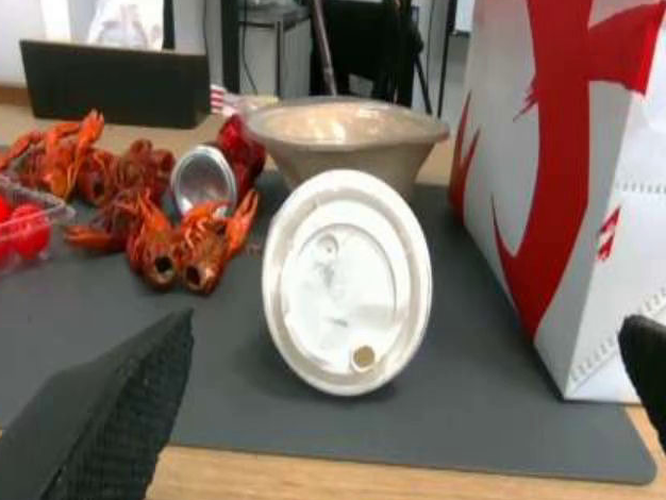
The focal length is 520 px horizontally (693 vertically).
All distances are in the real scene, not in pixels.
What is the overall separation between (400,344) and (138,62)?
1.972 feet

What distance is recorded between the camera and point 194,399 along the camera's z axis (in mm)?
278

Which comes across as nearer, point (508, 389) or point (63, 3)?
point (508, 389)

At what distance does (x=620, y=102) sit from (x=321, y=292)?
0.531 feet

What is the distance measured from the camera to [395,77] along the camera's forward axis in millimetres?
2154

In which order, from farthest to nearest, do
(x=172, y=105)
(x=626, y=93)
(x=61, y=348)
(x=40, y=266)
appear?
(x=172, y=105)
(x=40, y=266)
(x=61, y=348)
(x=626, y=93)

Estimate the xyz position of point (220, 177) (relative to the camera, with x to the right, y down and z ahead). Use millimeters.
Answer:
(-93, -45, 442)

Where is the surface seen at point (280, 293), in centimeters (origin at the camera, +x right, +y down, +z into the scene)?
(-2.7, 1.8, 27.4)

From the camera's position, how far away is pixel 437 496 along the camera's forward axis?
232mm

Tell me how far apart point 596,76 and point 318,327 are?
172 mm

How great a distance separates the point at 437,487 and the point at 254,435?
92 mm

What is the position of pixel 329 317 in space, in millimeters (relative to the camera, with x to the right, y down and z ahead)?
(-2, 27, 266)

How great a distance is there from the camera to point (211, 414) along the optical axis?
269 millimetres

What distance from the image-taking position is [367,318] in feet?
0.870

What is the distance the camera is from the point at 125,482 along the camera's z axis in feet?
0.293

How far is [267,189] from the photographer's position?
1.818 ft

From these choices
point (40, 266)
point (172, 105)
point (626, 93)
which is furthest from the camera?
point (172, 105)

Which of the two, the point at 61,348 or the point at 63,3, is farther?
the point at 63,3

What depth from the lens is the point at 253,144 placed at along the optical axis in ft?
1.731

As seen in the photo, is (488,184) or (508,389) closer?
(508,389)

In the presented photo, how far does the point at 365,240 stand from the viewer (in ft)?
0.863

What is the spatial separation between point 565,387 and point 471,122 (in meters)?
0.211

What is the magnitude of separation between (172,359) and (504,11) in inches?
13.05
